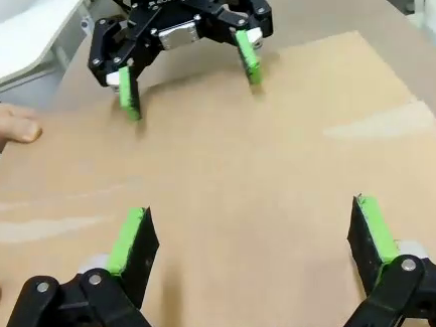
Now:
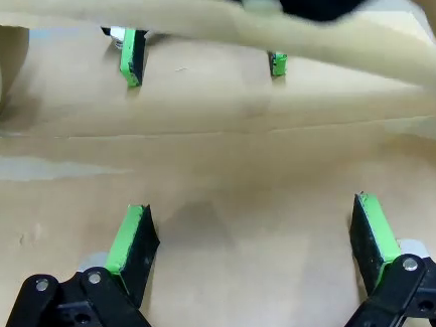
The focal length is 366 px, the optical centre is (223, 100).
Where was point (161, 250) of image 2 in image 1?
[153, 276]
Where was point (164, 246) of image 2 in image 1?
[155, 272]
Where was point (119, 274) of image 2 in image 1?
on the gripper
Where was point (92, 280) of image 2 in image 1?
on the gripper
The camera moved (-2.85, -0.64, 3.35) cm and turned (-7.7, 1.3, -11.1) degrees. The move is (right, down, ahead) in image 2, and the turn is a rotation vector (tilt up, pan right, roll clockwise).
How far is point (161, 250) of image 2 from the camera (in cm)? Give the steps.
In image 1: (153, 276)
Lens distortion: too large to triangulate
Depth ≈ 15.1 cm
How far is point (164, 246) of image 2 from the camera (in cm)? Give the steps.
In image 1: (155, 272)
Lens distortion: too large to triangulate
Depth ≈ 15.2 cm
